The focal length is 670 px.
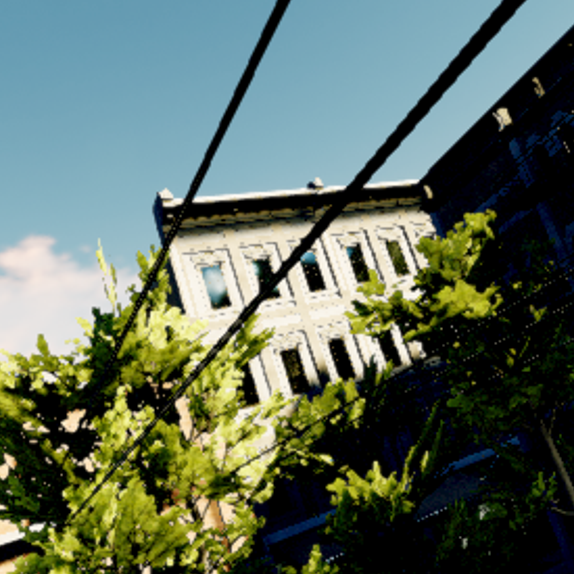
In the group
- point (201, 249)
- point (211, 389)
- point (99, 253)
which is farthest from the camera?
point (201, 249)

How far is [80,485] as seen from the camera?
902 cm

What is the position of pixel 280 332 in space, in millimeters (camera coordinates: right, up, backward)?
(-51, -1361, -20374)

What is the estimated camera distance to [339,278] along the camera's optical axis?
2179cm

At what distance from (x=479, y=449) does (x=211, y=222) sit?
36.8 feet

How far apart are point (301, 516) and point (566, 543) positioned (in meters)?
7.16

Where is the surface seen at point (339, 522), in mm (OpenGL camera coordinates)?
(862, -3603, -10315)

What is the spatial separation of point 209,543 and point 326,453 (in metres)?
3.06

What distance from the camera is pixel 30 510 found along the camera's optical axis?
30.1 feet

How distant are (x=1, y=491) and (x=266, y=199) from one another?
13207mm

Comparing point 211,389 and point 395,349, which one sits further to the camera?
point 395,349

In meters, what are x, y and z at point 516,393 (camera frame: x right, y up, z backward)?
(4.01, -1.84, -11.12)

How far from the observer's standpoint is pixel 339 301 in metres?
21.4

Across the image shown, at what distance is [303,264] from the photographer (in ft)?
71.4

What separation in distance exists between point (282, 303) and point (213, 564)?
12143 millimetres

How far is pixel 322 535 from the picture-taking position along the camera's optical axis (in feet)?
36.7

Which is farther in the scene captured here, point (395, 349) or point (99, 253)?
point (395, 349)

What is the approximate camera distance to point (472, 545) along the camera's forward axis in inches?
388

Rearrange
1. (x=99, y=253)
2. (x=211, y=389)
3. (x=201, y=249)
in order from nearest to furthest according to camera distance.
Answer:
1. (x=99, y=253)
2. (x=211, y=389)
3. (x=201, y=249)

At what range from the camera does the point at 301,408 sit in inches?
425

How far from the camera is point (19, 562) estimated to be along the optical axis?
8083 mm

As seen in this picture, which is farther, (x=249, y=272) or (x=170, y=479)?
(x=249, y=272)

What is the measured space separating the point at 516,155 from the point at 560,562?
1217 cm
